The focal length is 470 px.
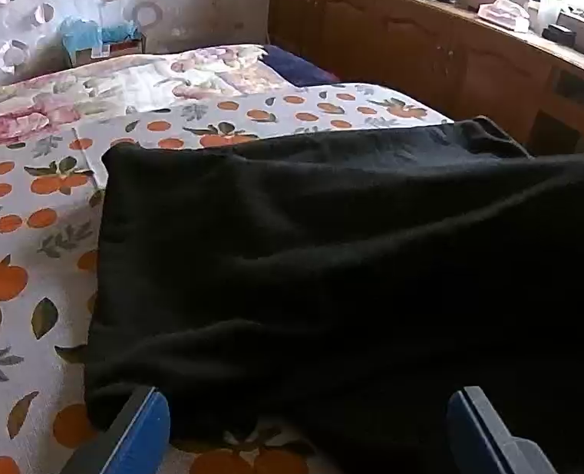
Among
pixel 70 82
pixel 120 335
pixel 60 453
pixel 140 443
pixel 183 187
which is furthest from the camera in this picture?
pixel 70 82

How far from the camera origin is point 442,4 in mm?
1528

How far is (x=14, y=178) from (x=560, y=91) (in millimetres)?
1381

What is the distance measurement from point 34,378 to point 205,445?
8.2cm

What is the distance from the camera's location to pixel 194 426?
0.556 feet

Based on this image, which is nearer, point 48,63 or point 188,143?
point 188,143

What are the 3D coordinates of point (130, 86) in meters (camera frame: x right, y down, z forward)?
(-0.434, -0.410, 1.180)

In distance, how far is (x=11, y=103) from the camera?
42.09 inches

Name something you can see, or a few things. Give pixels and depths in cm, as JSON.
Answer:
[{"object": "black garment", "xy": [397, 284], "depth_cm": 19.2}, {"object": "cluttered wooden cabinet", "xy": [473, 54], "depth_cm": 138.9}]

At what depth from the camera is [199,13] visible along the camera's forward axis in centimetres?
197.3

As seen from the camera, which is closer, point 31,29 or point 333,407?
point 333,407

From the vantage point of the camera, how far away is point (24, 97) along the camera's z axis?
1.097 meters

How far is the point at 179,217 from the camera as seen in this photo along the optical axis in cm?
25.2

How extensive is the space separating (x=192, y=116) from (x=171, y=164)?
134 millimetres

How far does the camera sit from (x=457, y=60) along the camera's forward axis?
4.743 feet

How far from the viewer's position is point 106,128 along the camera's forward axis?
1.227 ft

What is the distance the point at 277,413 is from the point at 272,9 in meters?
2.278

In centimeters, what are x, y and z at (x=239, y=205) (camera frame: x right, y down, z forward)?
(-2.8, -1.7, 24.7)
